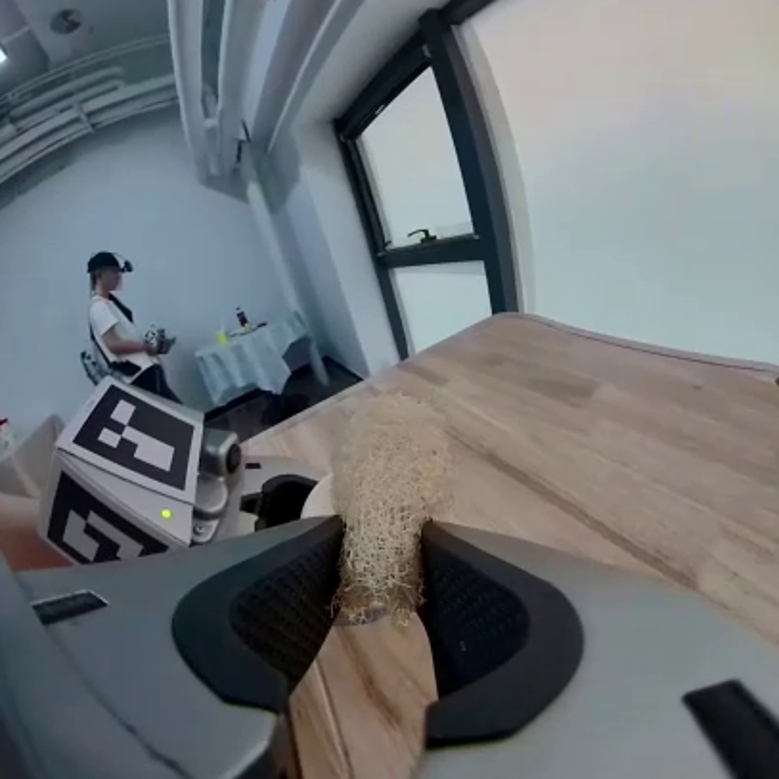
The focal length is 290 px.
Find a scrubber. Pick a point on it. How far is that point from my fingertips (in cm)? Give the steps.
Where the fingertips would meet: pixel (370, 505), depth ≈ 10.7 cm
Scrubber: pixel (387, 458), depth ≈ 10.6 cm
Ahead = object depth - fingertip depth = 10.6 - 10.7 = -0.1 cm
Right of the fingertips ≈ 0.7 cm
Down from the fingertips ≈ -1.9 cm
Straight-line distance = √(ahead² + right² + down²) = √((-0.1)² + 0.7² + (-1.9)²) = 2.0 cm
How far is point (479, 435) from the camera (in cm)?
36.6
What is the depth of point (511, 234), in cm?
91.9
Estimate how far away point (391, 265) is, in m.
1.600
